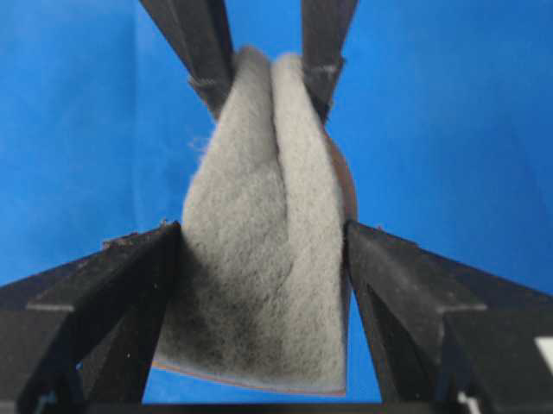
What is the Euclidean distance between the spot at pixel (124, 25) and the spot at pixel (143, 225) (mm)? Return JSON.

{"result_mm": 165}

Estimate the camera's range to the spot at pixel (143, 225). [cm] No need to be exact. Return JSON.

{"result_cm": 34}

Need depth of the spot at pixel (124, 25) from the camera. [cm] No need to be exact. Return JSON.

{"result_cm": 41}

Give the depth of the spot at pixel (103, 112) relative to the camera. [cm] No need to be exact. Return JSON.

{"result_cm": 38}

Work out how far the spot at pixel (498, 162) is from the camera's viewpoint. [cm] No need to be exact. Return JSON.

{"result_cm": 33}

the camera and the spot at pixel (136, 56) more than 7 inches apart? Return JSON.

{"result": true}

